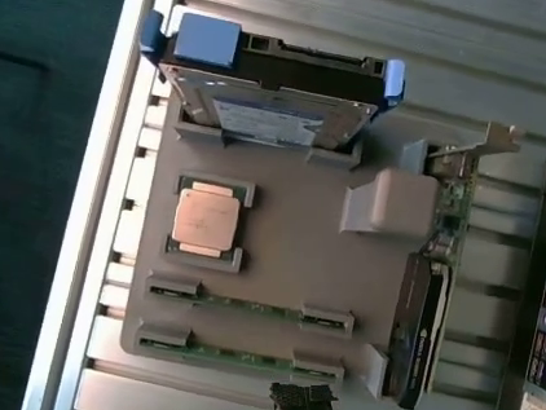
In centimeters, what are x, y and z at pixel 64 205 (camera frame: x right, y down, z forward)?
(-50.1, 0.0, 122.4)

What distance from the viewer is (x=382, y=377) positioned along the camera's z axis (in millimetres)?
333

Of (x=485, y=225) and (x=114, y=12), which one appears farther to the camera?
(x=114, y=12)

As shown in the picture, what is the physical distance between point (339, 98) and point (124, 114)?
0.693 ft

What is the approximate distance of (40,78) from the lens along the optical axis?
1.25m

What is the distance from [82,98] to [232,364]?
1.07 m

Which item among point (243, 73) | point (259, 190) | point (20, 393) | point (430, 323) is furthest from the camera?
point (20, 393)

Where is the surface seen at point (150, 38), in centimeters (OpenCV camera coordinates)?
(-5.2, -7.1, 21.7)

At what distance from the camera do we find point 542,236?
1.205 ft

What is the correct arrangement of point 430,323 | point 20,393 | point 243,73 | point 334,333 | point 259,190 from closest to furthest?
point 243,73 → point 430,323 → point 334,333 → point 259,190 → point 20,393

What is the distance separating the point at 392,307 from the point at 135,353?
189 mm

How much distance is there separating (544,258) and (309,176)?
18.1cm

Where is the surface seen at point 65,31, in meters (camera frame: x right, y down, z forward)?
(-0.512, -0.428, 1.254)

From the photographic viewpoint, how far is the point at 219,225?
358 mm

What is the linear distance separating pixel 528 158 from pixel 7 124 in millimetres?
1209

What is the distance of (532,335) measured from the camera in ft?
1.20

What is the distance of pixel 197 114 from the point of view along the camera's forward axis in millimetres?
315

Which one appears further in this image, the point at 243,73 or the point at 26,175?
the point at 26,175

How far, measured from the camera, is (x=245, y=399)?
374mm

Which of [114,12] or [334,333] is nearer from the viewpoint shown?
[334,333]

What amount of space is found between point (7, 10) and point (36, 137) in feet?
1.09

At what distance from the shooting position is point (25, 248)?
121.8 cm

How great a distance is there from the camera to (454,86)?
389 mm
